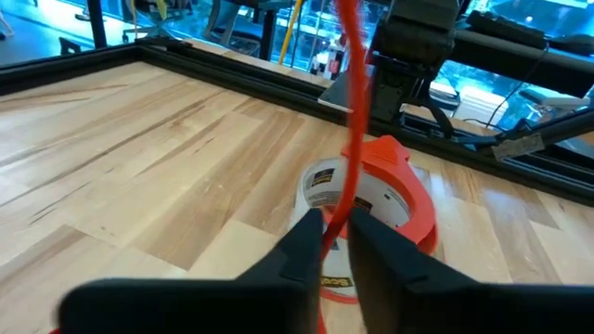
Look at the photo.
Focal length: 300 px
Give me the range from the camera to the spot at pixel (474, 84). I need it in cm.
251.0
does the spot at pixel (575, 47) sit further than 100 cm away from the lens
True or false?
False.
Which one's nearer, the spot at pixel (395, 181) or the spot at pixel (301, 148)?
spot at pixel (395, 181)
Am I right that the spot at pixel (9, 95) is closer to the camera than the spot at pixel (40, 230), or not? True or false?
False.
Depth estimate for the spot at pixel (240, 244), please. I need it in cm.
20.5
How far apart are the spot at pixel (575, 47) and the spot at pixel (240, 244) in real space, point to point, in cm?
82.8
